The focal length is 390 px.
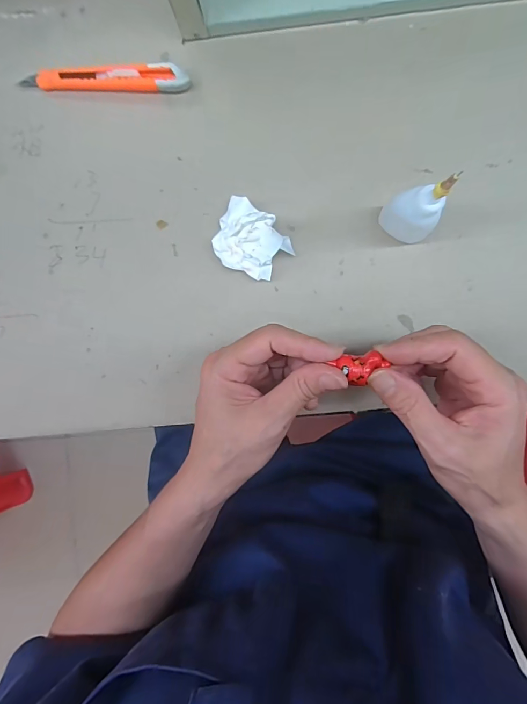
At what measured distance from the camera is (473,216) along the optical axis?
0.939ft

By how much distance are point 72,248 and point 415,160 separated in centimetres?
27.2

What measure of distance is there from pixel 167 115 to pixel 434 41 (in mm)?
205

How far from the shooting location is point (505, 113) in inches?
11.15

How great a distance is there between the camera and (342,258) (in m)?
0.296

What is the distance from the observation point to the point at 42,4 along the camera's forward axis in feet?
1.035

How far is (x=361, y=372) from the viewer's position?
0.219m

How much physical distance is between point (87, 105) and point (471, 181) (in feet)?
0.988

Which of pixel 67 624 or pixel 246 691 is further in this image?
pixel 67 624

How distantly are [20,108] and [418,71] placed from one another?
31.1 centimetres

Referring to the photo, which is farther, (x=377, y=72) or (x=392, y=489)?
(x=392, y=489)

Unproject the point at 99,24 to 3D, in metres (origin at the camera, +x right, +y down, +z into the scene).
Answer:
(-0.131, -0.260, 0.313)

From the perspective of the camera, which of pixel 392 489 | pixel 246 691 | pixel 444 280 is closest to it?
pixel 246 691

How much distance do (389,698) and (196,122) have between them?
0.375m

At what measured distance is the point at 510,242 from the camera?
28.5cm

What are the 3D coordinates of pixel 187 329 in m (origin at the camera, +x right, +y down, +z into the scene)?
(-0.059, -0.017, 0.305)

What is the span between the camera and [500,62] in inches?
11.11

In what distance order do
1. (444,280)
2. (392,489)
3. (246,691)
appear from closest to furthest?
(246,691) → (444,280) → (392,489)

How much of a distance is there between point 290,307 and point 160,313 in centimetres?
10.2

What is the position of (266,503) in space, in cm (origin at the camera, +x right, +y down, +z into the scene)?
(0.3, 14.1, 36.7)

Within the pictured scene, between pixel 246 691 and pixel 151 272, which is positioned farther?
pixel 151 272

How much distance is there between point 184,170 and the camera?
12.13 inches

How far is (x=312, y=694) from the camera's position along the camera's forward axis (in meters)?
0.180
